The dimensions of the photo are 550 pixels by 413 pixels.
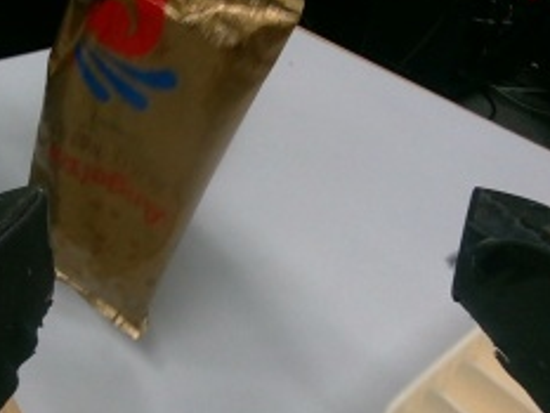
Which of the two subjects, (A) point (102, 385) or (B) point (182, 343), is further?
(B) point (182, 343)

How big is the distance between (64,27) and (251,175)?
10.06 inches

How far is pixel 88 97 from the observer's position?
0.199 metres

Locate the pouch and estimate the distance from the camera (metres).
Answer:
[159,130], 0.195 metres

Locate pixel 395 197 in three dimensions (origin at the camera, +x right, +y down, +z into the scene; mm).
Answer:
(97, -8, 441)

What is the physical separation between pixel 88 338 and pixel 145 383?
0.046 meters

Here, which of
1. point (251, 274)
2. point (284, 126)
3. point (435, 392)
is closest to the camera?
point (435, 392)

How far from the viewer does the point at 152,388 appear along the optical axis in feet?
0.920

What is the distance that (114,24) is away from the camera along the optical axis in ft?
0.591

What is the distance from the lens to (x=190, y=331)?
1.025 feet

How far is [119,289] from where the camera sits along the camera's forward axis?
255 mm

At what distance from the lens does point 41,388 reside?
0.884ft

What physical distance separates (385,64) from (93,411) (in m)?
1.668

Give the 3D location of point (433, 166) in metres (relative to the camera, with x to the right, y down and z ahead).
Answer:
(0.139, -0.036, 0.481)

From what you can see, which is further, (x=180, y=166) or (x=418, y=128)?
(x=418, y=128)

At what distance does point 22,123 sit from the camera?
456 millimetres

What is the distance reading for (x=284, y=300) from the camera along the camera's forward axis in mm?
341

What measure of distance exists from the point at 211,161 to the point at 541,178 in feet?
1.256
